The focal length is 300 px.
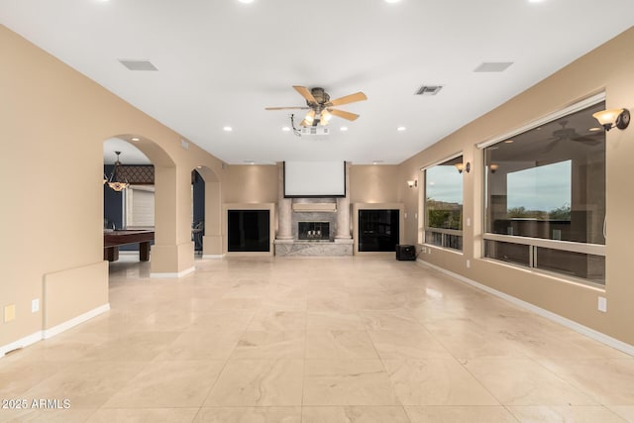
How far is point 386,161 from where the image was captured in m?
9.84

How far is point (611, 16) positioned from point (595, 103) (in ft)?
3.25

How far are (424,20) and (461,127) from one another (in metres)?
3.77

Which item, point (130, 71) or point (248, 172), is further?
point (248, 172)

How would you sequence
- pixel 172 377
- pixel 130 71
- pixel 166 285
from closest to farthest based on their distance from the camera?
pixel 172 377 → pixel 130 71 → pixel 166 285

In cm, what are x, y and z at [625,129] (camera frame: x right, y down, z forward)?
(300, -80, 292)

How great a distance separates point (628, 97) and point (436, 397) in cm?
334

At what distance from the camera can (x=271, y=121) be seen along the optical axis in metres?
5.55

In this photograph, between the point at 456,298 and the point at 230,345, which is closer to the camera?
the point at 230,345

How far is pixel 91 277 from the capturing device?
3.86m

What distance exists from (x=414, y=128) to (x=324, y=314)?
414cm

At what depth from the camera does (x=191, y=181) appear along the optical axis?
706cm

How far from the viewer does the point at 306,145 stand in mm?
7453

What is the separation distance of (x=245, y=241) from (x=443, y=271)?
6.04m

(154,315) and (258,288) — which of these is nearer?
(154,315)

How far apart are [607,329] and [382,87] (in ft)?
12.1

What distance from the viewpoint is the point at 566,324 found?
352 centimetres

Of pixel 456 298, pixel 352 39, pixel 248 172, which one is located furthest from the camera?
pixel 248 172

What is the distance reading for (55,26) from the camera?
2.79 m

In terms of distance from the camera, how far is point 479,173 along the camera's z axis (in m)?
5.52

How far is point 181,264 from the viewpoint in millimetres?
6500

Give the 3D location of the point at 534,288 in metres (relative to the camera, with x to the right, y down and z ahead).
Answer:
(2.92, 1.04, 4.04)

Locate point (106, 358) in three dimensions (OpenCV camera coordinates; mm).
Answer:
(-1929, 1343, 2754)
